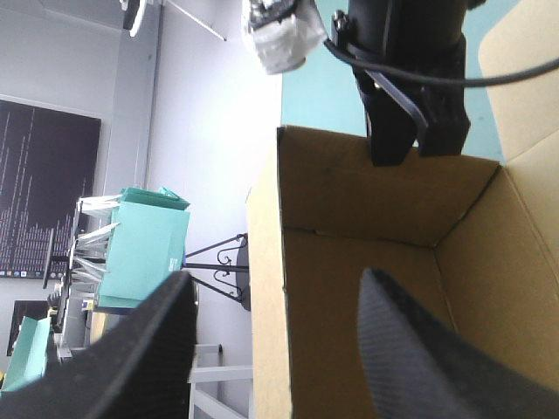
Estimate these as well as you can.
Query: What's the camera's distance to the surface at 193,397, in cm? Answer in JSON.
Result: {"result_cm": 266.0}
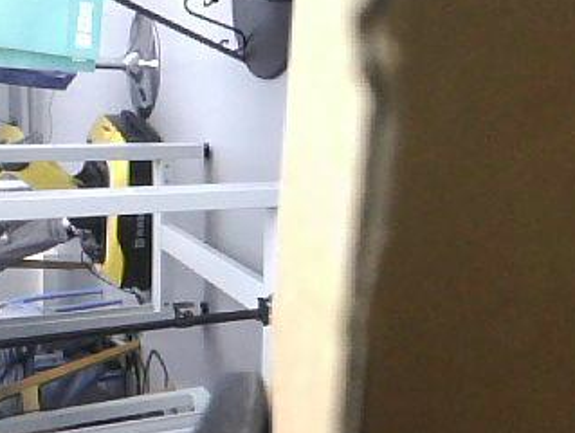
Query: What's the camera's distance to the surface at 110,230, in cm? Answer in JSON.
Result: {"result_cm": 322.8}
